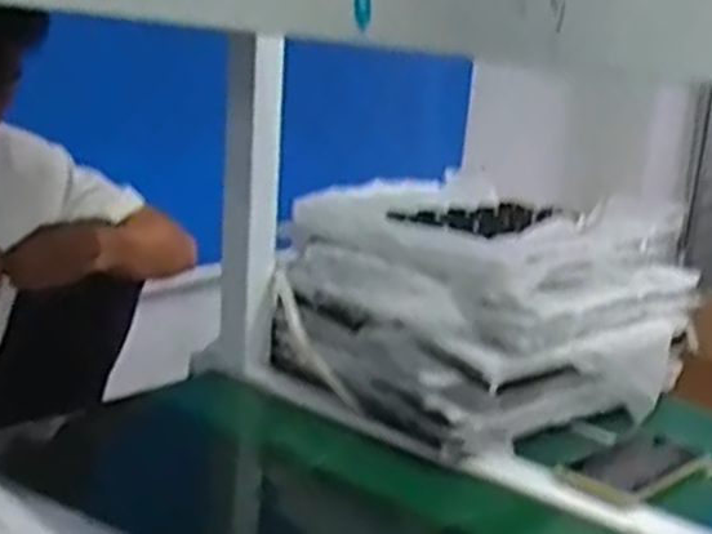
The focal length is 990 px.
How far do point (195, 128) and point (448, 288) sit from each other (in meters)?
0.633

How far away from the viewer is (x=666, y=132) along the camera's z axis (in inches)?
107.12

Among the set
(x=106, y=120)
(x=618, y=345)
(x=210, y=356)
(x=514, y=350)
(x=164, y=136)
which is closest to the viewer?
(x=514, y=350)

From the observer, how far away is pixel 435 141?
1864 millimetres

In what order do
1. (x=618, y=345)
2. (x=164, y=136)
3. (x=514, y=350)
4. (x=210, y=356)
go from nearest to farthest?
(x=514, y=350) → (x=618, y=345) → (x=210, y=356) → (x=164, y=136)

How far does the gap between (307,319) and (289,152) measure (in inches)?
6.71

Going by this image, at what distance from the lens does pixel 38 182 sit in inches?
44.38

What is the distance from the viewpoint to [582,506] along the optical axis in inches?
31.82

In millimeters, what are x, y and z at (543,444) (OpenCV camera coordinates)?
(182, 172, 952)

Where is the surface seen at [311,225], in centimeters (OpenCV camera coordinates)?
(-4.6, -4.4, 103.2)

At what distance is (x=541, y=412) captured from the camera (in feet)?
2.925

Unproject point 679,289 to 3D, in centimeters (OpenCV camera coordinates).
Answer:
(33.8, 2.4, 102.0)

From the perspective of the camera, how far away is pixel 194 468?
111.7 cm

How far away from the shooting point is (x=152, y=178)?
141.1 cm

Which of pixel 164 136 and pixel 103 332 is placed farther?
pixel 164 136

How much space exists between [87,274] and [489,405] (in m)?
0.471

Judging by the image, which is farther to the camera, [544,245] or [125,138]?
[125,138]

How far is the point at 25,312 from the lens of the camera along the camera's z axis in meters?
1.090

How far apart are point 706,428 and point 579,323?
22.4 cm

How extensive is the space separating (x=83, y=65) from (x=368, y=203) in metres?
0.349

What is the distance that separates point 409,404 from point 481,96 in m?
1.494

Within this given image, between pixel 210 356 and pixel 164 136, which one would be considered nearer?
pixel 210 356

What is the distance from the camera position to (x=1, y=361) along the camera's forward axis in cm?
115.0
